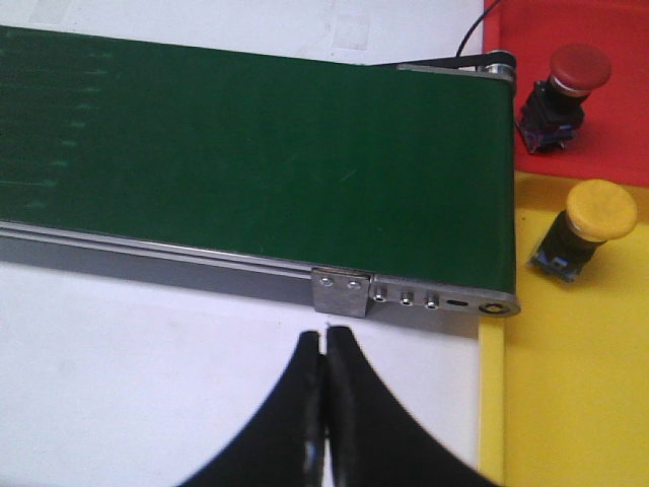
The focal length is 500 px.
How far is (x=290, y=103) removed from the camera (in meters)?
0.324

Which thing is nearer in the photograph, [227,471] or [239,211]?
[227,471]

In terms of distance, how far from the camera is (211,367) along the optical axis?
319mm

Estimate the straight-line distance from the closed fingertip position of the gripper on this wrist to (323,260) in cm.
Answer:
16.0

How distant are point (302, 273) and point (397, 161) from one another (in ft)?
0.295

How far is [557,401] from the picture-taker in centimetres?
30.6

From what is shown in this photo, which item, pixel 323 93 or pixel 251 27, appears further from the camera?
pixel 251 27

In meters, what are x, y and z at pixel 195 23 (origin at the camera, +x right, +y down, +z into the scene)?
(-0.115, -0.190, 0.461)

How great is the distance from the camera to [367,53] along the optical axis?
44.2 cm

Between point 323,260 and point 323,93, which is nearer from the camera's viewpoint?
point 323,260

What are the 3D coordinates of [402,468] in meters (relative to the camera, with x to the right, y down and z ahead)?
(0.010, 0.029, 0.063)

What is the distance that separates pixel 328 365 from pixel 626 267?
1.073 feet

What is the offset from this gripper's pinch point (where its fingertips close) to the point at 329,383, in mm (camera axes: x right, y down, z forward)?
(-2, -5, -28)

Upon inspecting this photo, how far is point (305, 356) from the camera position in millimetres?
97

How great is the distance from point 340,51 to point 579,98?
0.201 metres

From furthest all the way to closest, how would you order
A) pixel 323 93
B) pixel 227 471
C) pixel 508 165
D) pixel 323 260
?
1. pixel 323 93
2. pixel 508 165
3. pixel 323 260
4. pixel 227 471

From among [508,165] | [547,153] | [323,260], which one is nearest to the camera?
[323,260]

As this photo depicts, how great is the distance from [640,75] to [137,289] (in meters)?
0.439

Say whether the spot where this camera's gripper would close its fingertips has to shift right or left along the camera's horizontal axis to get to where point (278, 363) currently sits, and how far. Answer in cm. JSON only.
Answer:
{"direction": "left", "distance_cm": 3.0}

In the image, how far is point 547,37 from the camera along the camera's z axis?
1.462 ft

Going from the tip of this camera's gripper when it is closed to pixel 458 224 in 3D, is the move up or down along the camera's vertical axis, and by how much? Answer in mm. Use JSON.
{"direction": "up", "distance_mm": 36}

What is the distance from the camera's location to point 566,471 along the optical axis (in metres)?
0.288

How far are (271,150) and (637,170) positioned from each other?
0.821 feet

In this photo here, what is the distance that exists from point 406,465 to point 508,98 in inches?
12.10

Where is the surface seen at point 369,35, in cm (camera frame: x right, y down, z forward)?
(4.4, -17.7, 45.2)

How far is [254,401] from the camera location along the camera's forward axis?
0.310m

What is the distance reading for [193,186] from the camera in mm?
297
